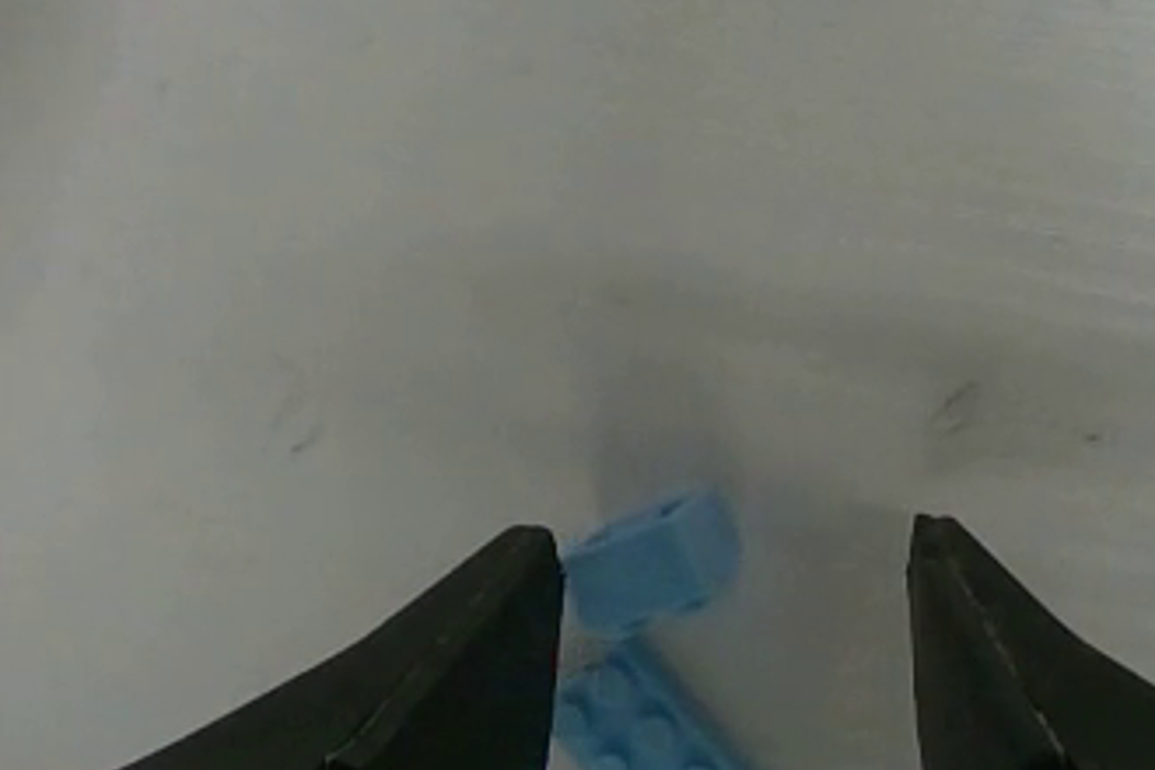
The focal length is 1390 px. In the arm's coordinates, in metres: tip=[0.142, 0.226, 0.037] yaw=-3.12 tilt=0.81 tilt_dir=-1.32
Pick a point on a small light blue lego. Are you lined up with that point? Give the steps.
Small light blue lego: pixel (652, 750)
Going straight down, the gripper lands at: (773, 521)
Error right in the image ≈ -0.016 m
Error up in the image ≈ -0.029 m
Image right, in the arm's axes = (cos(yaw), sin(yaw)) = (cos(-3.12), sin(-3.12)) = (-1.000, -0.022)
Image up, in the arm's axes = (-sin(yaw), cos(yaw)) = (0.022, -1.000)
Move = error right × image right + error up × image up = -0.016 × (-1.000, -0.022) + (-0.029) × (0.022, -1.000) = (0.015, 0.029) m
Target = tip + move = (0.142, 0.226) + (0.015, 0.029) = (0.157, 0.255) m
Length of the move = √(0.015² + 0.029²) = 0.033 m
Lined up (within 0.02 m)? 0.033 ≥ 0.02, so no
